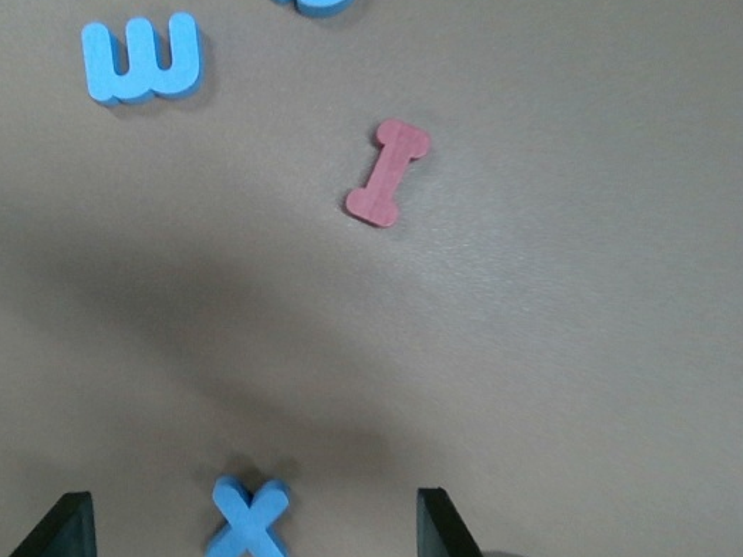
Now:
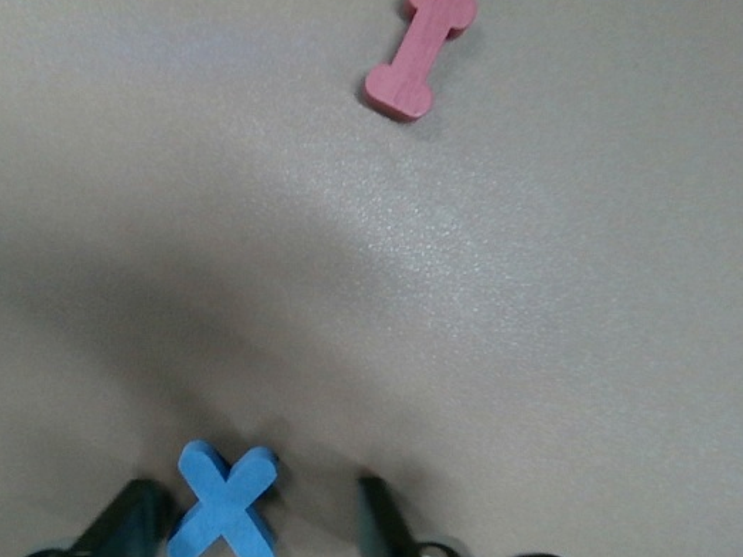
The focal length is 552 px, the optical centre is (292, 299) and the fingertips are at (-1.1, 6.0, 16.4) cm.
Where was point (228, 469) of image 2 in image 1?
[250, 498]
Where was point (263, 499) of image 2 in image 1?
[279, 521]
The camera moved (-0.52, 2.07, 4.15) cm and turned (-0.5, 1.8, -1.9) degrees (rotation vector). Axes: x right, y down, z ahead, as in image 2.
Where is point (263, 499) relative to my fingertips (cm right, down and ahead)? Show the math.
In image 1: (279, 521)
Lens distortion: small, but the point shifts too little to triangulate reliably
Depth by eye ≈ 14.8 cm
Right of the camera = (x - centre x) × depth / focal length = (263 - 292) × 14.8 / 552 = -0.8 cm
Down from the camera = (y - centre y) × depth / focal length = (499 - 299) × 14.8 / 552 = 5.4 cm
Offset = (right, down, depth) - fingertips = (-0.8, 5.4, 14.8) - (-1.1, 6.0, 16.4) = (0.3, -0.6, -1.6) cm
Is that point where the fingertips would close? yes
